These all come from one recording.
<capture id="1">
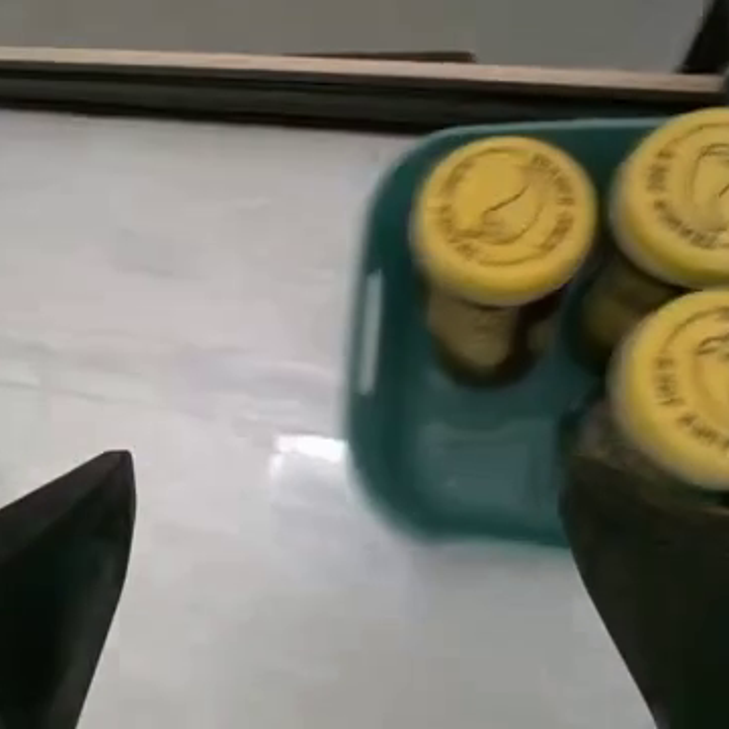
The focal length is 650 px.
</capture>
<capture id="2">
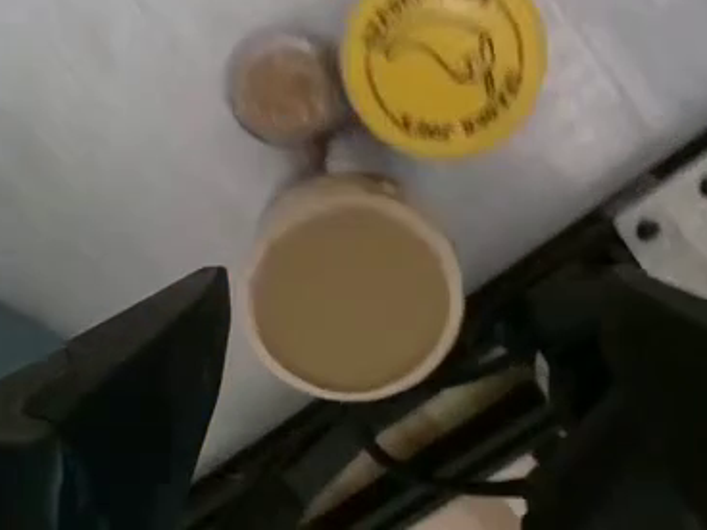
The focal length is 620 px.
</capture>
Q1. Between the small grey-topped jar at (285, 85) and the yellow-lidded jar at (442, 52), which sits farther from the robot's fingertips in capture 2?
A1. small grey-topped jar

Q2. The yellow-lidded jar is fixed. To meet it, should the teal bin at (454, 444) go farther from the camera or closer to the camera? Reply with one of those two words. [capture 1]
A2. closer

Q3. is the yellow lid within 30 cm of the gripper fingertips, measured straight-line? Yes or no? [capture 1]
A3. Yes

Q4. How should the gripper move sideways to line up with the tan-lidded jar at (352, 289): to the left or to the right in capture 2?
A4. left

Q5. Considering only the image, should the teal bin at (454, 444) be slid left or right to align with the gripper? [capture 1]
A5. left

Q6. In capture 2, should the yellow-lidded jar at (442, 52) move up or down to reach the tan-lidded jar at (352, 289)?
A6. down

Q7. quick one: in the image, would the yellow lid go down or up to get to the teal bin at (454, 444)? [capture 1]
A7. down

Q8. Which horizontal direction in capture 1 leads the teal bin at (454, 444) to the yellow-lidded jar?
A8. right

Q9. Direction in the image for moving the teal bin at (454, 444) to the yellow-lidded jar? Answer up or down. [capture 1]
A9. up

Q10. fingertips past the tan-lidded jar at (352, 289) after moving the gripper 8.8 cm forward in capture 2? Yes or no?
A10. Yes

